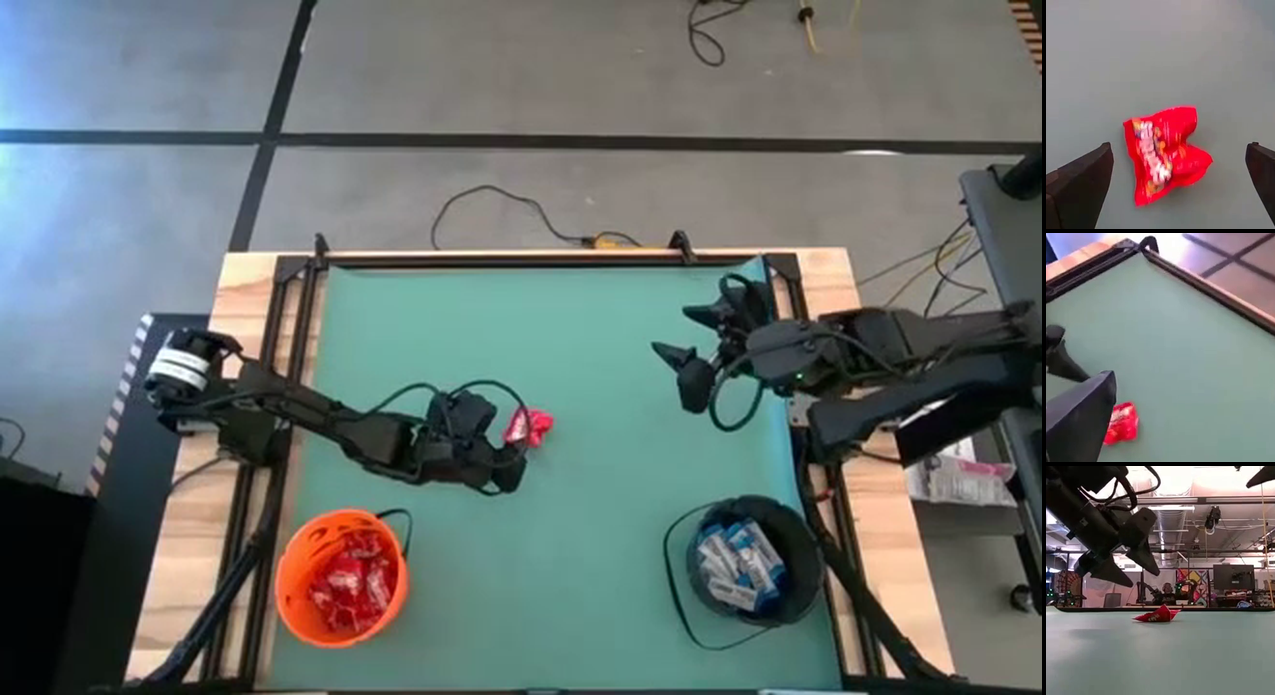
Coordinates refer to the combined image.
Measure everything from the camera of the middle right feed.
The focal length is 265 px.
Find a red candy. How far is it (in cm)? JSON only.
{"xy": [1121, 422], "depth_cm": 41.3}
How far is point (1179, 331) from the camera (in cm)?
56.0
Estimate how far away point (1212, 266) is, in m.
2.317
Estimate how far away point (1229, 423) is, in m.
0.417
